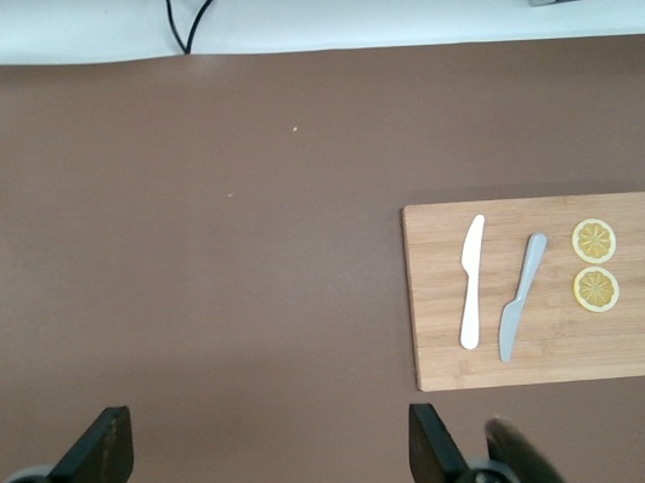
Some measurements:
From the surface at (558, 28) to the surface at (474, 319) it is 44.4 cm.
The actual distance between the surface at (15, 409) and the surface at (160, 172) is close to 35.2 cm.
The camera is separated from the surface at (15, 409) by 56.8 cm.
